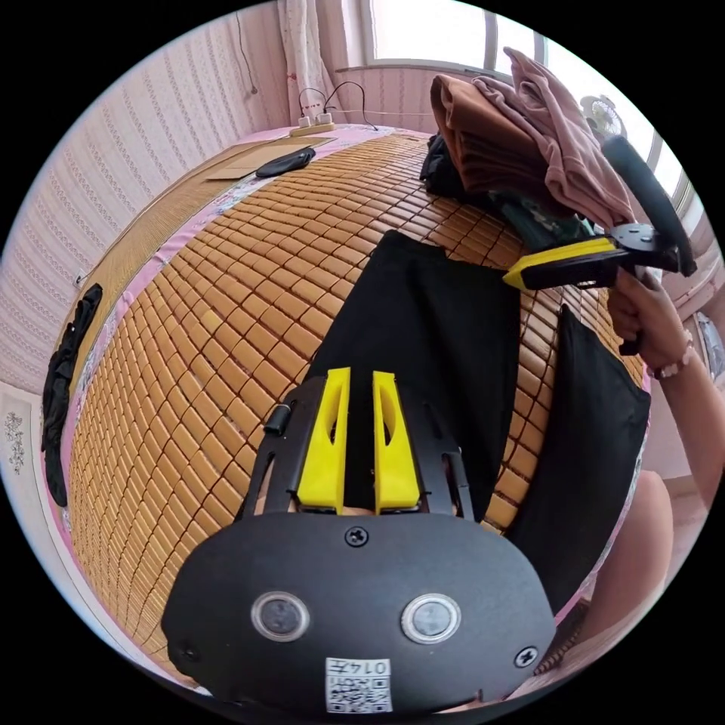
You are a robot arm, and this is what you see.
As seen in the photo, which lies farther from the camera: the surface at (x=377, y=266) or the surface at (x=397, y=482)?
surface at (x=377, y=266)

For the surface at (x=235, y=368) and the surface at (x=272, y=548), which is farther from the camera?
surface at (x=235, y=368)

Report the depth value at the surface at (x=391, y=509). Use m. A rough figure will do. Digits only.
0.06

